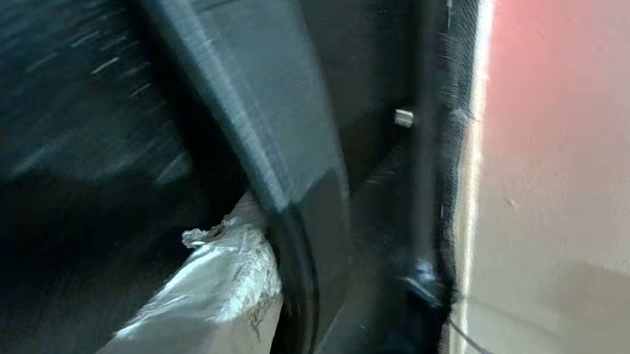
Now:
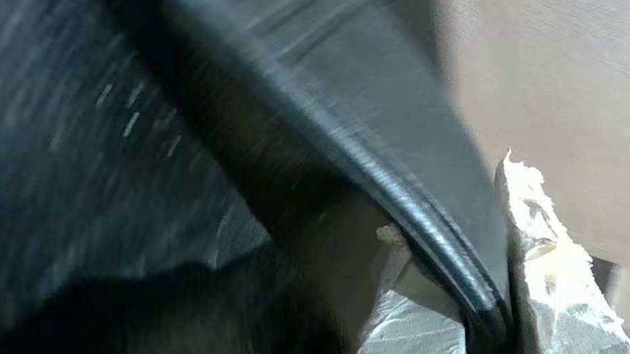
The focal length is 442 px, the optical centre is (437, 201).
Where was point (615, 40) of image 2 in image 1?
out of view
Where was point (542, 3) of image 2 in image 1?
out of view
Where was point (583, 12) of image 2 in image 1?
out of view
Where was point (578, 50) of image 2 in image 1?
out of view
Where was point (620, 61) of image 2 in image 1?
out of view
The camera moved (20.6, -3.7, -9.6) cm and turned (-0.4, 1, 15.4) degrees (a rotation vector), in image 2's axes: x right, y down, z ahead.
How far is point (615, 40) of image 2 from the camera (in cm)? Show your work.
Same point in image 1: out of view, so can't triangulate
Depth ≈ 23.1 cm
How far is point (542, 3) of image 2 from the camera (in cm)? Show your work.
Same point in image 1: out of view, so can't triangulate
Depth ≈ 23.4 cm
